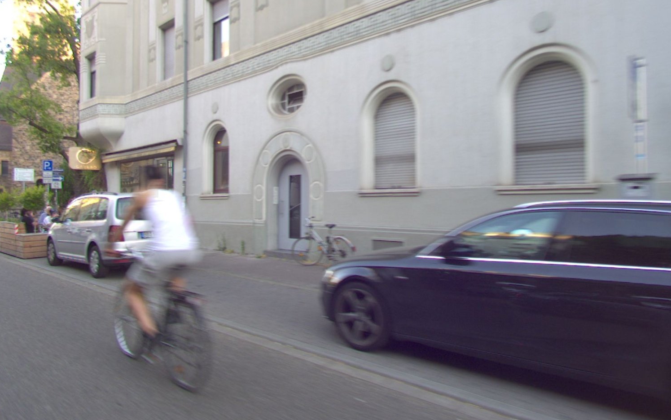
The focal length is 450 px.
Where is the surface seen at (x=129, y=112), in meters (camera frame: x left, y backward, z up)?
(7.83, -16.86, 3.59)

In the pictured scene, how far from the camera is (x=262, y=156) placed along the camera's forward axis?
11.5 meters

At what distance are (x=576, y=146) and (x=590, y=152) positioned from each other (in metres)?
0.22

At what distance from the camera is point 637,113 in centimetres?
605

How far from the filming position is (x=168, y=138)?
48.6 ft

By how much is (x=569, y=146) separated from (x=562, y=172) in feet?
1.28

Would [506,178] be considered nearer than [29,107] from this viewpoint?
Yes

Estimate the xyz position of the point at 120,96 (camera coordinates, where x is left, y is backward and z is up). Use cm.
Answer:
(828, -1705, 425)

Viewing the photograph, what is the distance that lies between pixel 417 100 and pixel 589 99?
2875 millimetres

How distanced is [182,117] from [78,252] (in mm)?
6322

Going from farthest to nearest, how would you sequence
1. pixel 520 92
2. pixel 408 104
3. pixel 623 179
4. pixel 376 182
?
pixel 376 182 → pixel 408 104 → pixel 520 92 → pixel 623 179

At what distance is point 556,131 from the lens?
22.9ft

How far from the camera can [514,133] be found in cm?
739

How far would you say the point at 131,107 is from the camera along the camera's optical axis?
54.5ft

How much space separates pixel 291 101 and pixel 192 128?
350 centimetres

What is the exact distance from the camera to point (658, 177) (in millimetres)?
5416

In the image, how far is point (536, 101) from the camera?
23.7 feet

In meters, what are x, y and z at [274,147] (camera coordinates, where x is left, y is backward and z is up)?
(1.54, -11.16, 1.53)

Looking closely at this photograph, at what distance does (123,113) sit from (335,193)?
1149cm

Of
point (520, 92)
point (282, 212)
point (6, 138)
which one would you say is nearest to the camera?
point (520, 92)

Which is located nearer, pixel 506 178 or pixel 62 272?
pixel 506 178

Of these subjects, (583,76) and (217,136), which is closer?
(583,76)

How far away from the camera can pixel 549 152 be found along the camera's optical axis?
710cm
